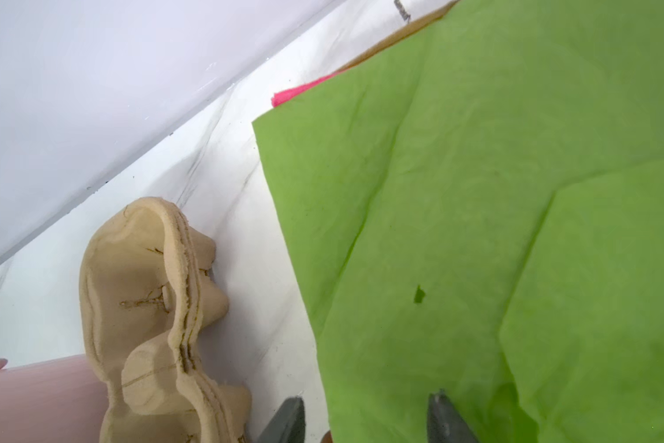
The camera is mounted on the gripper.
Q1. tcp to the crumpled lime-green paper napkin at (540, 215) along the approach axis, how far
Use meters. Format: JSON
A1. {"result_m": 0.037}

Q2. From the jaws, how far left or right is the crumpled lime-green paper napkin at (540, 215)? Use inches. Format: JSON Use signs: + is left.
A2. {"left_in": -2.6}

